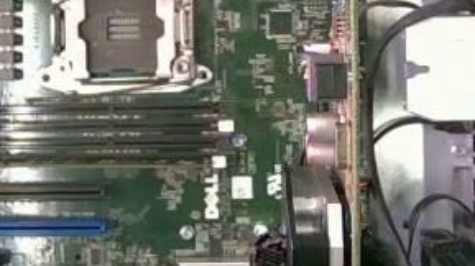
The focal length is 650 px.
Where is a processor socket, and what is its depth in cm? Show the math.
Location: (122, 17)
Opposite edges: (54, 29), (193, 27)
Size in pixels = sqrt((193 - 54)^2 + (29 - 27)^2) = 139 px
Physical size ≈ 8.3 cm
Depth = focal length * physical size / size in pixels = 650 * 8.3 / 139 = 38.8 cm
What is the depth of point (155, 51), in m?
0.380
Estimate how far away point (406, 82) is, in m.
0.303
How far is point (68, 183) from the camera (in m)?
0.381
